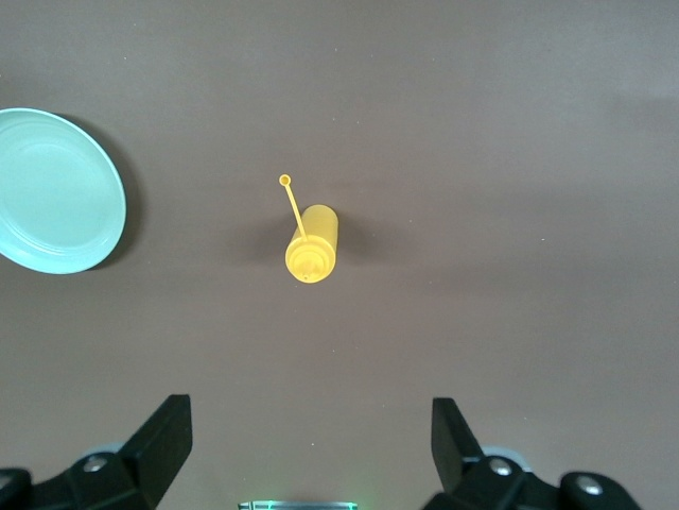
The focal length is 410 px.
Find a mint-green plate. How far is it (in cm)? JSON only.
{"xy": [62, 193], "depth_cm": 50.5}
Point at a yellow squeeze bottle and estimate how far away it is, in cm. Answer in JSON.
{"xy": [312, 249], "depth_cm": 37.3}
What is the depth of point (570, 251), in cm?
52.5
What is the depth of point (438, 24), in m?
0.444
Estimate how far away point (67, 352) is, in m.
0.586
